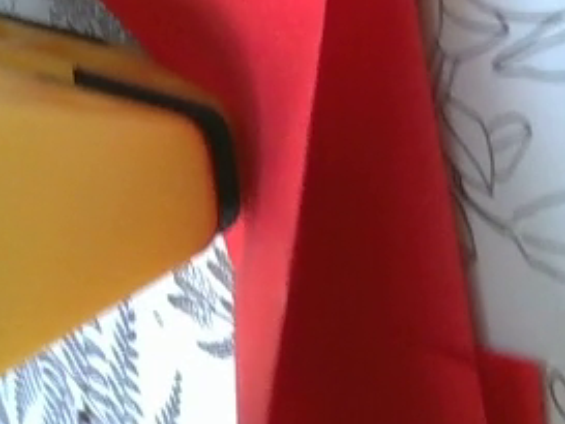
How far into the scene is the surface at column 11, row 73, counting from the camera in cm? Digits only.
9
Depth reading at the surface at column 239, row 40 in cm? Digits only.
9
Figure out whether the surface at column 268, row 98 or the surface at column 176, row 410 is nearer the camera.
surface at column 268, row 98
Tell me the distance from the viewpoint to the surface at column 90, row 1. In cm, please. Digits only.
14
The surface at column 210, row 309 — depth in cm? Digits only.
12
Looking at this photo, what's the depth of the surface at column 224, row 344 in cm? Digits only.
12
How far off is the surface at column 176, row 410 from the surface at column 210, row 309 in cm? Digits only.
3
Tell me the distance between the surface at column 224, row 344 and the surface at column 11, row 73. In cm, please. Digits only.
5
